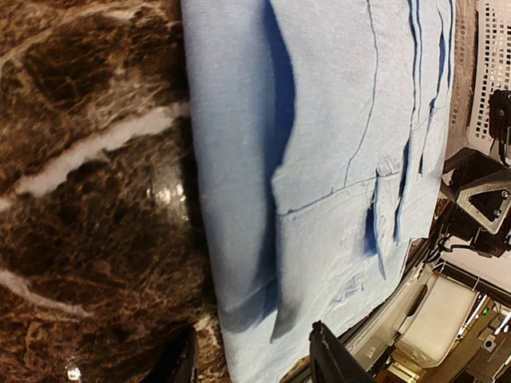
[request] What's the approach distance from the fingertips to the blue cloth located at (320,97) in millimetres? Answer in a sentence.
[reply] It's 16 millimetres.
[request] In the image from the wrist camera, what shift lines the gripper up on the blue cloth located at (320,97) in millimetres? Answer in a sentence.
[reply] You'd go 18 millimetres to the right and 82 millimetres up.
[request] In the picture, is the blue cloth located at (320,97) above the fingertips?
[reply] Yes.
